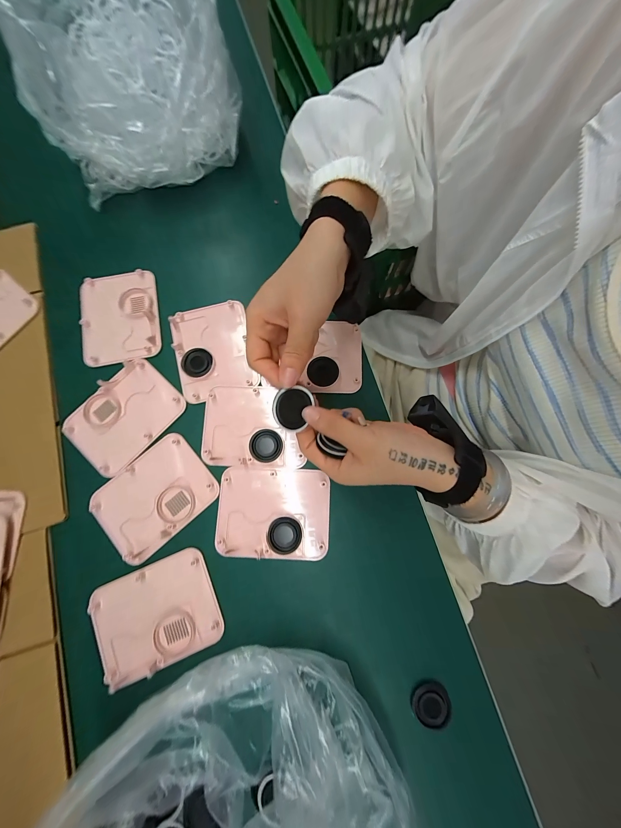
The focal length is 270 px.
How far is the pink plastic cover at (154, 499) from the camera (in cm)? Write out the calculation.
Edges: (107, 537), (202, 461)
Physical size ≈ 13.8 cm
Apparent size = √((202 - 107)² + (537 - 461)²) = 122 px
Depth = focal length × physical size / apparent size = 270 × 13.8 / 122 = 30.5 cm
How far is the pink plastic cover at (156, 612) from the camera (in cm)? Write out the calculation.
Edges: (97, 644), (214, 592)
Physical size ≈ 13.5 cm
Apparent size = √((214 - 97)² + (644 - 592)²) = 128 px
Depth = focal length × physical size / apparent size = 270 × 13.5 / 128 = 28.5 cm
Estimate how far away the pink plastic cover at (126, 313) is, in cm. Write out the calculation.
Edges: (121, 274), (120, 363)
Physical size ≈ 11.7 cm
Apparent size = √((121 - 120)² + (363 - 274)²) = 89 px
Depth = focal length × physical size / apparent size = 270 × 11.7 / 89 = 35.5 cm
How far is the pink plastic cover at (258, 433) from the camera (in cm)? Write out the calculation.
Edges: (201, 458), (305, 458)
Physical size ≈ 12.4 cm
Apparent size = 305 - 201 = 104 px
Depth = focal length × physical size / apparent size = 270 × 12.4 / 104 = 32.2 cm
